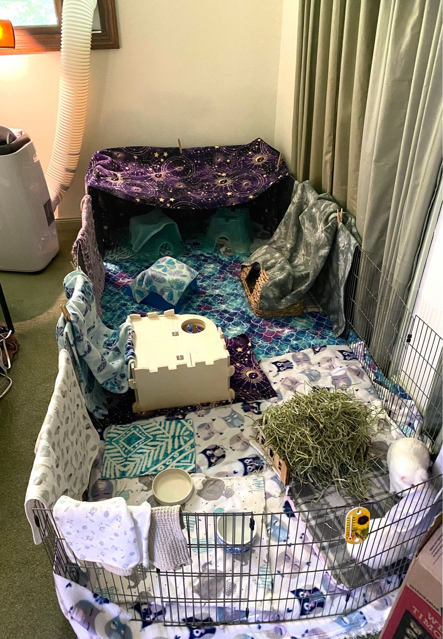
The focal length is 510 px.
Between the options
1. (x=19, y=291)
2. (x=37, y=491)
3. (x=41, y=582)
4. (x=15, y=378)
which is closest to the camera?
(x=37, y=491)

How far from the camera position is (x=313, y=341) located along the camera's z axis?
257 centimetres

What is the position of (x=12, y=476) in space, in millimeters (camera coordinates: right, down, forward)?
(-823, 619, 2014)

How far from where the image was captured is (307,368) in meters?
2.41

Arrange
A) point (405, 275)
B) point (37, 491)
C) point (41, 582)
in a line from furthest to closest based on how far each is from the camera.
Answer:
point (405, 275) → point (41, 582) → point (37, 491)

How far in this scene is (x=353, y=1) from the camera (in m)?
2.20

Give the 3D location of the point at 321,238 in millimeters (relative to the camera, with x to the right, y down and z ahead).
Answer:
(512, -418, 2617)

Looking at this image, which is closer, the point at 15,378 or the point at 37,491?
the point at 37,491

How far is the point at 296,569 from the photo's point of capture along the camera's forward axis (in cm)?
162

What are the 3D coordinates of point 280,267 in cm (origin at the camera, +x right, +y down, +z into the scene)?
(32, -28, 275)

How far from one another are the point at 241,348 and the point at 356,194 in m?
0.94

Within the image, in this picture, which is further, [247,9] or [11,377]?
[247,9]

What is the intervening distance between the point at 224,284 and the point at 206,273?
17 centimetres

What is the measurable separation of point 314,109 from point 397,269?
3.75 feet

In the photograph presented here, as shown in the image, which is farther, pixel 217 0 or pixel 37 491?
pixel 217 0

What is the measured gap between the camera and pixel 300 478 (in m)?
1.81

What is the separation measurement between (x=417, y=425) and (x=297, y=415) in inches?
20.2

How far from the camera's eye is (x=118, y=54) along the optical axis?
3285mm

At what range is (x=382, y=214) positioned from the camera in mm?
2199

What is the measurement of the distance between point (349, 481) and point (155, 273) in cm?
155

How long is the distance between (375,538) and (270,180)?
2335mm

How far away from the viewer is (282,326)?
8.86ft

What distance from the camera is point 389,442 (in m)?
2.01
